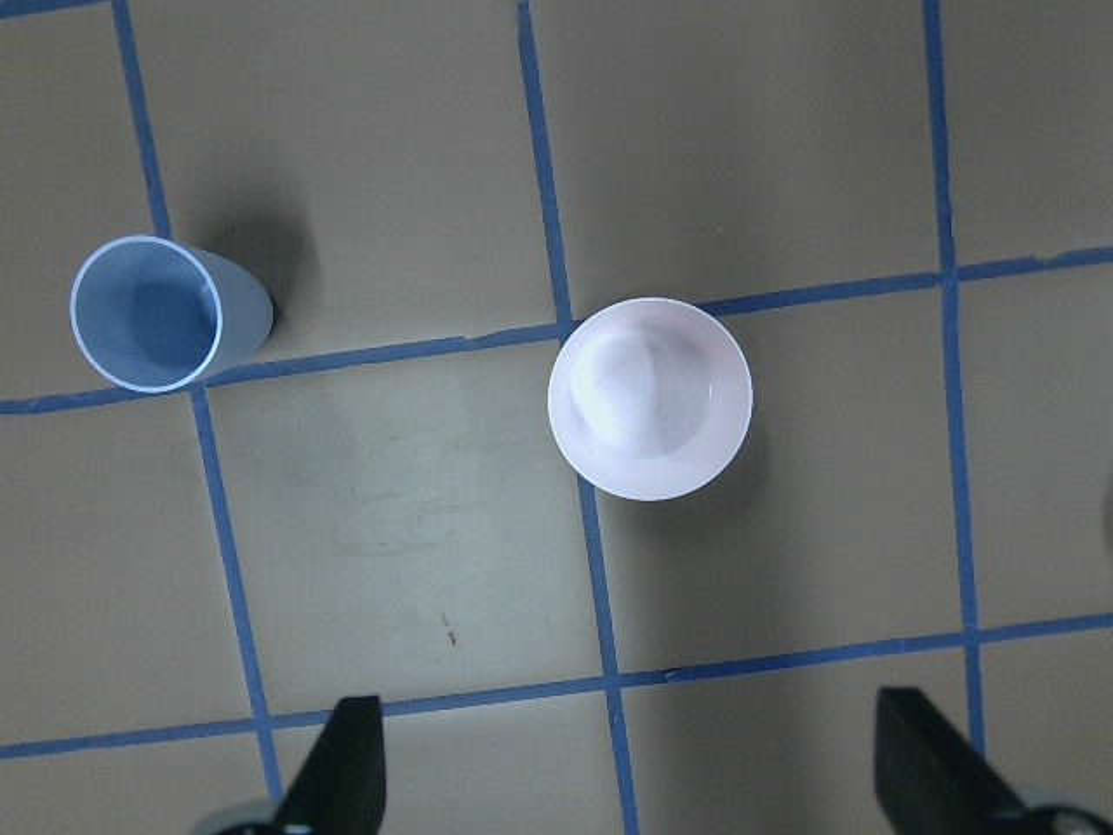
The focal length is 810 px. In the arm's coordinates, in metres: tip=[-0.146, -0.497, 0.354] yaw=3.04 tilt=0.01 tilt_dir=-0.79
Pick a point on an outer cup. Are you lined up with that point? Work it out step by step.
Outer cup: at (167, 313)
Spot straight below the gripper: (591, 455)
Error right in the image ≈ -0.256 m
Error up in the image ≈ 0.092 m
Image right, in the arm's axes = (cos(yaw), sin(yaw)) = (cos(3.04), sin(3.04)) = (-0.995, 0.101)
Image up, in the arm's axes = (-sin(yaw), cos(yaw)) = (-0.101, -0.995)
Move = error right × image right + error up × image up = -0.256 × (-0.995, 0.101) + 0.092 × (-0.101, -0.995) = (0.245, -0.117) m
Target = tip + move = (-0.146, -0.497) + (0.245, -0.117) = (0.099, -0.614) m
Distance to move = √(0.245² + (-0.117)²) = 0.272 m
Lined up (within 0.02 m)? 0.272 ≥ 0.02, so no
